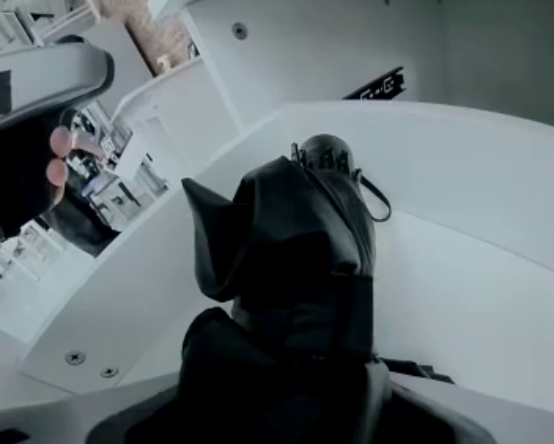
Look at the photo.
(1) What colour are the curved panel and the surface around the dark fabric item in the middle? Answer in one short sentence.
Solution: They are white.
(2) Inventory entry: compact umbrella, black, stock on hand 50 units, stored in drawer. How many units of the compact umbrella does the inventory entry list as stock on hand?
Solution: 50 units
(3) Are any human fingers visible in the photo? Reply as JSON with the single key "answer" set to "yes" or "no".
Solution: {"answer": "yes"}
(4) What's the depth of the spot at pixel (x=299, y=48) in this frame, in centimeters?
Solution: 20.6
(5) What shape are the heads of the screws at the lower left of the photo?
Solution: Round
